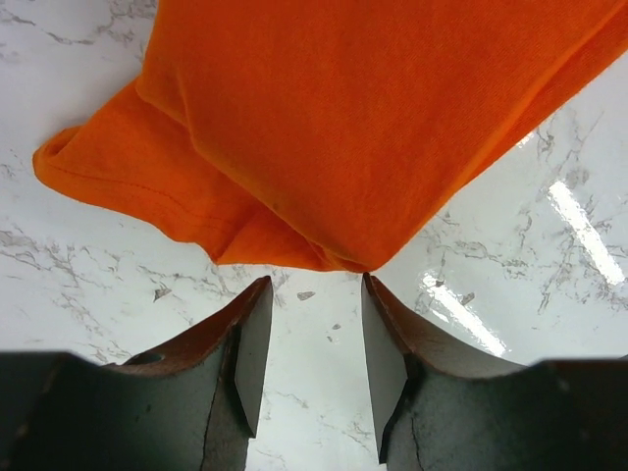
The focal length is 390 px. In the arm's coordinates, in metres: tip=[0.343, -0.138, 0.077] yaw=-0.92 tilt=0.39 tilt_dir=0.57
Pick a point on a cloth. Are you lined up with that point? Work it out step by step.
Cloth: at (282, 132)
Spot straight below the gripper: (312, 213)
Offset right in the image: about -0.010 m
Offset up in the image: about 0.058 m
Image right, in the arm's axes = (cos(yaw), sin(yaw)) = (cos(-0.92), sin(-0.92)) = (0.606, -0.796)
Image up, in the arm's axes = (-sin(yaw), cos(yaw)) = (0.796, 0.606)
Move = offset right * image right + offset up * image up = -0.010 * (0.606, -0.796) + 0.058 * (0.796, 0.606) = (0.040, 0.043) m
Goal = tip + move = (0.343, -0.138) + (0.040, 0.043) = (0.383, -0.095) m
Length of the move = sqrt(0.040^2 + 0.043^2) = 0.059 m
Lined up (within 0.02 m)? 0.059 >= 0.02, so no
